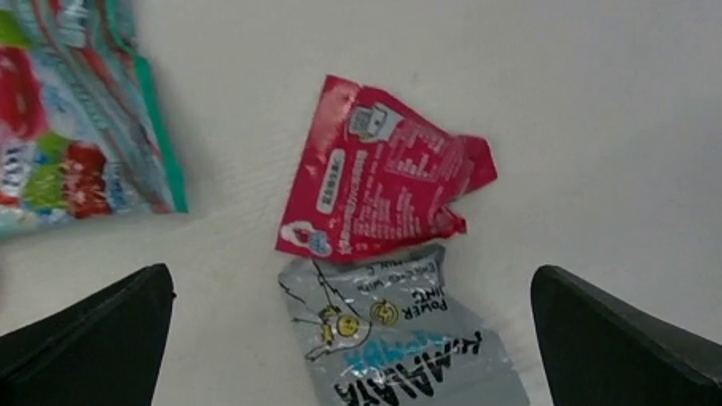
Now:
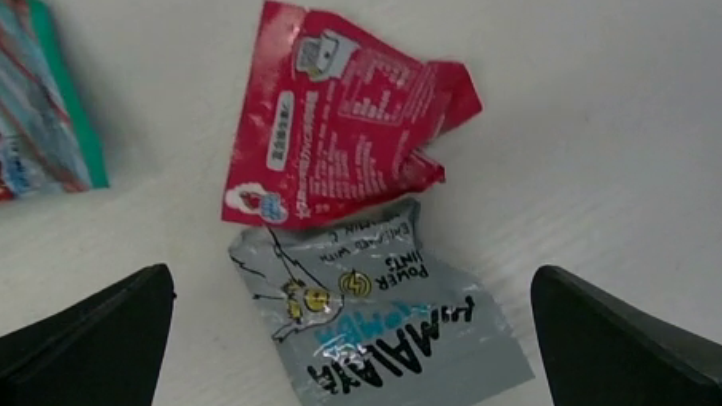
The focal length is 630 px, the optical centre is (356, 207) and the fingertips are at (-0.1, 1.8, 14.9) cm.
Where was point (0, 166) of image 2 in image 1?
[105, 185]
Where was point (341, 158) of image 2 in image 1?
[385, 205]
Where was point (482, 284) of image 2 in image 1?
[489, 322]
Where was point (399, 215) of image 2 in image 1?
[427, 256]
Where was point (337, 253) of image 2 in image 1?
[372, 285]
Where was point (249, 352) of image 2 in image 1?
[283, 370]
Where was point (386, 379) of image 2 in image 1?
[402, 400]
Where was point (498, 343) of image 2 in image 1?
[500, 373]
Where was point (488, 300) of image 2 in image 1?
[493, 336]
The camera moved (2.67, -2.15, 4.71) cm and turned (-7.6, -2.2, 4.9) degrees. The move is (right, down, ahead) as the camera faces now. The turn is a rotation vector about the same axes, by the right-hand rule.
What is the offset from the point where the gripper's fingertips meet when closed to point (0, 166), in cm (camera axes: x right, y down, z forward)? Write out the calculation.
Match in image 1: (105, 185)
Lens distortion: small
Without the rotation = (105, 185) rotated by (7.6, 2.2, -4.9) degrees = (125, 122)
Disparity in x = 125 - 0 = 125 px
Pixels from centre = 125 - 356 = -231 px
Depth = (focal length * move right - pixels from centre * move ahead) / disparity = (630 * 2.67 - (-231) * 4.71) / 125 = (1682.1 - (-1088.01)) / 125 = 2770.11 / 125 = 22.2 cm
Right of the camera ≈ -12.7 cm
Down from the camera ≈ -1.5 cm
Offset = (right, down, depth) - fingertips = (-12.7, -1.5, 22.2) - (-0.1, 1.8, 14.9) = (-12.6, -3.3, 7.3) cm
Would closing now pinch that exact spot? no
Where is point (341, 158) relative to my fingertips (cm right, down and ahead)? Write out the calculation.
Match in image 1: (385, 205)
Lens distortion: small
Without the rotation = (385, 205) rotated by (7.6, 2.2, -4.9) degrees = (406, 117)
Disparity in x = 406 - 341 = 65 px
Pixels from centre = 406 - 356 = 50 px
Depth = (focal length * move right - pixels from centre * move ahead) / disparity = (630 * 2.67 - 50 * 4.71) / 65 = (1682.1 - 235.5) / 65 = 1446.6 / 65 = 22.3 cm
Right of the camera = (x - centre x) * depth / focal length = (341 - 356) * 22.3 / 630 = -0.5 cm
Down from the camera = (y - centre y) * depth / focal length = (158 - 207) * 22.3 / 630 = -1.7 cm
Offset = (right, down, depth) - fingertips = (-0.5, -1.7, 22.3) - (-0.1, 1.8, 14.9) = (-0.4, -3.5, 7.4) cm
Would closing now pinch that exact spot? no
